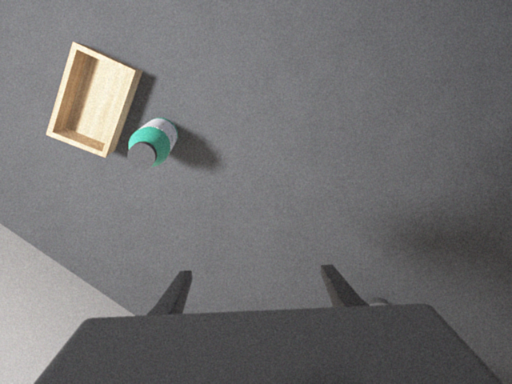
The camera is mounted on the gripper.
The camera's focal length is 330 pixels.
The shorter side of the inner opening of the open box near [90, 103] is 6.7 centimeters.
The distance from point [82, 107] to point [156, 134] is 16.4 centimeters.
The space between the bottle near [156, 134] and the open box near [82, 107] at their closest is 3.1 centimeters.
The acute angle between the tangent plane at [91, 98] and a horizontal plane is 0 deg.
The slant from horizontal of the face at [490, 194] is 0 deg.
